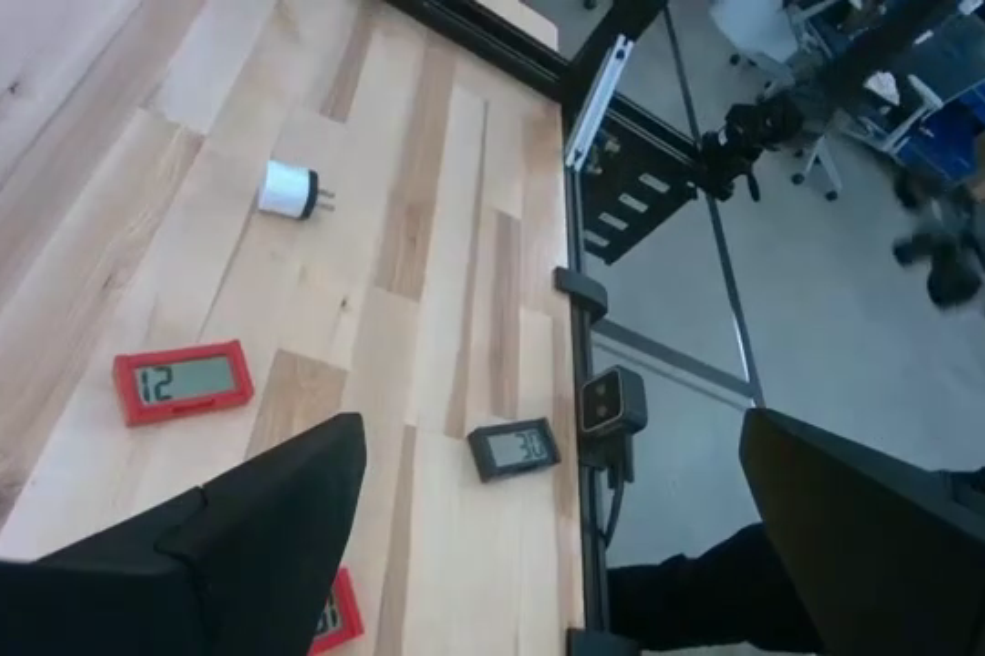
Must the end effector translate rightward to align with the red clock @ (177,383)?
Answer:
No
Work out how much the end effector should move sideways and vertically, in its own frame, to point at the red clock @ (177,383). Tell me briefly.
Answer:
It's 18.8 cm left and 7.7 cm down.
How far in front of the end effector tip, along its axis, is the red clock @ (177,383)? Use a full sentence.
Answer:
Measured along the approach axis, the fingertips are short of the red clock @ (177,383) by 19.1 cm.
